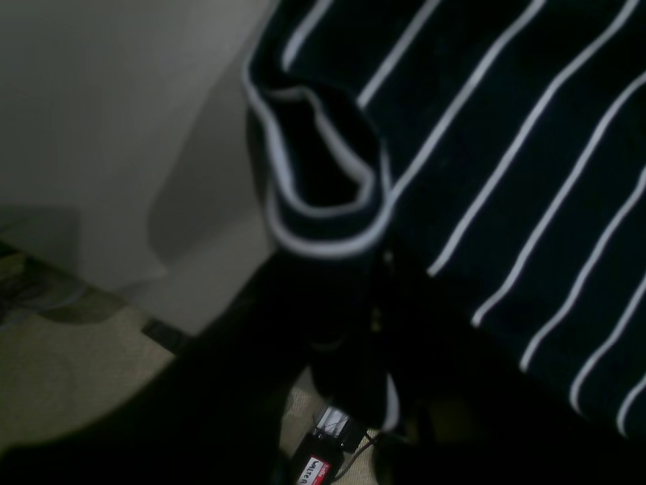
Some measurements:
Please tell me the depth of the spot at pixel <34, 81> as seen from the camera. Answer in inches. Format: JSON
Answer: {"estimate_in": 4.0}
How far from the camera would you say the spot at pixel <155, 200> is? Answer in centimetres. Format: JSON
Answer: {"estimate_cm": 10.9}
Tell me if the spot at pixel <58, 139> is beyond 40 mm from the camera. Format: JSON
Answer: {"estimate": true}
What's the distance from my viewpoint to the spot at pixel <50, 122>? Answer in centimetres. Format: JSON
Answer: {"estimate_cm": 10.3}
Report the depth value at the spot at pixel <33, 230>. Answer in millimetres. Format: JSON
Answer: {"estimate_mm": 106}
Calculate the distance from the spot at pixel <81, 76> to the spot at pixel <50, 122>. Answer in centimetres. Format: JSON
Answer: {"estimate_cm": 1.5}
